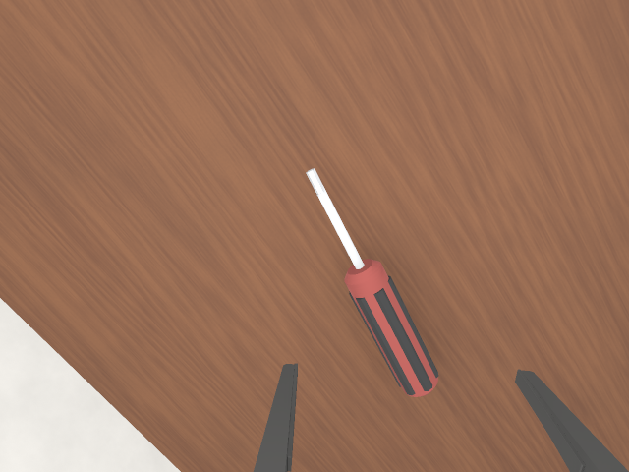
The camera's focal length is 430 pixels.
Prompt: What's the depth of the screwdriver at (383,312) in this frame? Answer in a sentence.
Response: It's roughly 18.6 centimeters from the lens.

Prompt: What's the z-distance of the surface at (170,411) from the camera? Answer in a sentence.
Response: That's 23.3 centimeters.

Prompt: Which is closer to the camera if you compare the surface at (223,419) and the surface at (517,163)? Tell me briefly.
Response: Closer: the surface at (517,163)

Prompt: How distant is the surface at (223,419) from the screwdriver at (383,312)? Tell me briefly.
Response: Best guess: 11.3 centimeters.

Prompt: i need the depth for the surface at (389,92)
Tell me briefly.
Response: Somewhere near 17.2 centimeters.

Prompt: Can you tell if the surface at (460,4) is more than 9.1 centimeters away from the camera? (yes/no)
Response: yes

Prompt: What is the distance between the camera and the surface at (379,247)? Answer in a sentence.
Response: I'd estimate 19.5 centimeters.

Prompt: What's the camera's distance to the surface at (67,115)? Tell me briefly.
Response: 17.8 centimeters from the camera.

